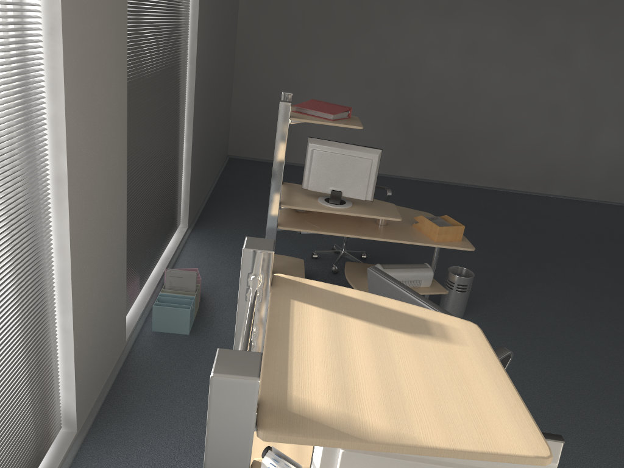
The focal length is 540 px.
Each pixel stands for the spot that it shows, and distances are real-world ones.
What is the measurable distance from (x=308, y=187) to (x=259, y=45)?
446 cm

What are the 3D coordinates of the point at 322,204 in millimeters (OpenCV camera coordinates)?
(74, -204, 3738)

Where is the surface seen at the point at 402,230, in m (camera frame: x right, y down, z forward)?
(0.66, -0.02, 3.93)

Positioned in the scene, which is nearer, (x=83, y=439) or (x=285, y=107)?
(x=83, y=439)

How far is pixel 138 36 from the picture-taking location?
3.14 m

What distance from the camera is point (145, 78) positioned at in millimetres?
3408

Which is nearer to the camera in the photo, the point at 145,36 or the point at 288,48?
the point at 145,36

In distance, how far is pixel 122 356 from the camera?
328cm

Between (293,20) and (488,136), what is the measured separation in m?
3.33

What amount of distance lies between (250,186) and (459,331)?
19.4 feet

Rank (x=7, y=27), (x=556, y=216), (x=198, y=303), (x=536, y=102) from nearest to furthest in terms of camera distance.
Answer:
1. (x=7, y=27)
2. (x=198, y=303)
3. (x=556, y=216)
4. (x=536, y=102)

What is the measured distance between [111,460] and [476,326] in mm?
2095

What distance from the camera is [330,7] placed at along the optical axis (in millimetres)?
7404

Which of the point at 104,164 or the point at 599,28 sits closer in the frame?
the point at 104,164

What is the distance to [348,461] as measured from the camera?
114 centimetres

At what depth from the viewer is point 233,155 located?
26.7 feet

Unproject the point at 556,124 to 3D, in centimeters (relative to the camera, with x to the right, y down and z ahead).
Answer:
(364, -163, 806)

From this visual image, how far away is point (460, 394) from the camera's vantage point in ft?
3.17

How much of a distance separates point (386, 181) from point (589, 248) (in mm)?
2863

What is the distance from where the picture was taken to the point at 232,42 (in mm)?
7115

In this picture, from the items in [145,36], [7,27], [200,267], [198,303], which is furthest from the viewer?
[200,267]

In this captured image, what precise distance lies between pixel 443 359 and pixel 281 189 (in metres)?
2.98

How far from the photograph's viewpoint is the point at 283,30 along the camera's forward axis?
7498 millimetres
